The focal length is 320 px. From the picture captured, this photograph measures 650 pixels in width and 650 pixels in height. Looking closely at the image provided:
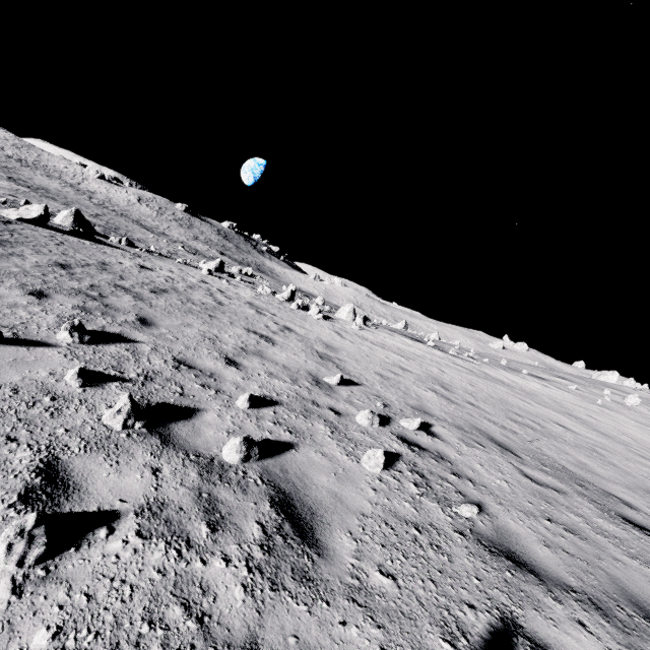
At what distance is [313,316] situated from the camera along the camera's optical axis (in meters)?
18.0

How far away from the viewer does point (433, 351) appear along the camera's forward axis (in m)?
18.3

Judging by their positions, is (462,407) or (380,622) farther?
(462,407)

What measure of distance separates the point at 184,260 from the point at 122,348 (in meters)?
21.9

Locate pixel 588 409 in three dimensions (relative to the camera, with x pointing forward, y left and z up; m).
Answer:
(14.84, -12.04, -3.87)

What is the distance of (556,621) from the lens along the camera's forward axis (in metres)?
2.89

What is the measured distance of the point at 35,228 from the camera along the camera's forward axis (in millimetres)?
15352

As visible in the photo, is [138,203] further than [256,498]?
Yes

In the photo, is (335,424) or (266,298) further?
(266,298)

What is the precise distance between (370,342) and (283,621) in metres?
13.0

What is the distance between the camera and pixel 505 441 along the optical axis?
753 cm

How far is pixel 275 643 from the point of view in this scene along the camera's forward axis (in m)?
1.96

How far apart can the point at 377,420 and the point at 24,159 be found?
94.4m

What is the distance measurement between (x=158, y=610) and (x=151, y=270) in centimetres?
1588

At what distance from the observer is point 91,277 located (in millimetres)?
9617

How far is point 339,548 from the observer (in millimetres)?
2836

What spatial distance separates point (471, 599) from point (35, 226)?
69.5ft

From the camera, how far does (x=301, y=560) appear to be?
2.59 m

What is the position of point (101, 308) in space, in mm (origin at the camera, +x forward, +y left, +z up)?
(7082, 4880, 365)

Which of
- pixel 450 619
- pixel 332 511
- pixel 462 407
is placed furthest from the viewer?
pixel 462 407

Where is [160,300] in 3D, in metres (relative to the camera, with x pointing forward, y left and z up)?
(9.85, 4.97, 0.75)

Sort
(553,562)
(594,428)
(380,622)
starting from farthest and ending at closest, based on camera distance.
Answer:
(594,428) > (553,562) > (380,622)

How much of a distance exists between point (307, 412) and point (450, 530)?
2.57m
